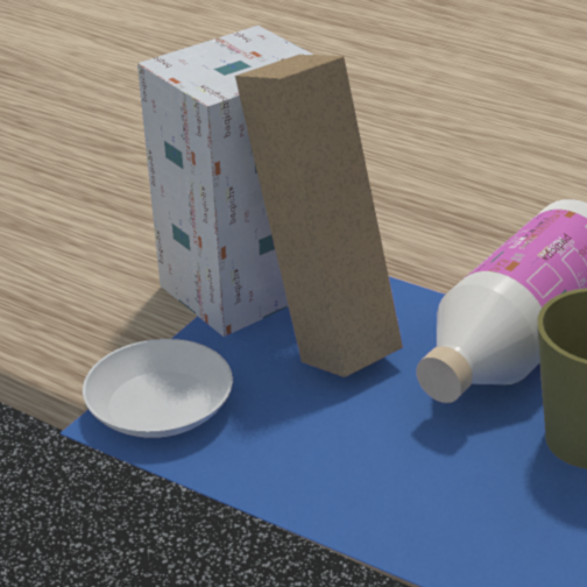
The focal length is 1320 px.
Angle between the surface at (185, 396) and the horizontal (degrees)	0
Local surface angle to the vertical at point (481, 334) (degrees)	49
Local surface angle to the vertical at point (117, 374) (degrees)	45
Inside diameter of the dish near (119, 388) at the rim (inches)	3
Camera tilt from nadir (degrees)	56
